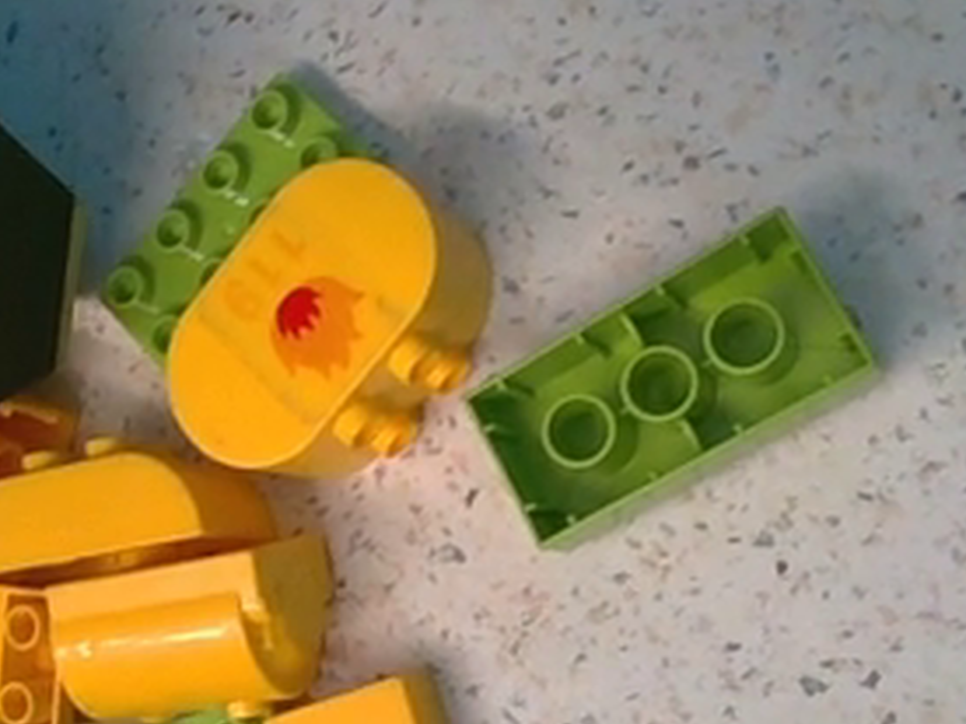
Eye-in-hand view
Operator: Moving the separate green lego at (670, 375) away from the photo's centre by pulling: which side is the puller on, right or left?
(a) left
(b) right
Robot: (b)
Operator: Consider two statements: the separate green lego at (670, 375) is to the right of the orange round-ended lego at (323, 327), and the separate green lego at (670, 375) is to the left of the orange round-ended lego at (323, 327). Which statement fails, the first claim or the second claim?
(a) the second claim
(b) the first claim
Robot: (a)
Operator: Does the orange round-ended lego at (323, 327) fall inside the left half of the frame?
(a) no
(b) yes
Robot: (b)
Operator: If the items were listed from top to bottom as they appear in the image, would the legos at (211, 617) come before the separate green lego at (670, 375)?
(a) no
(b) yes
Robot: (a)
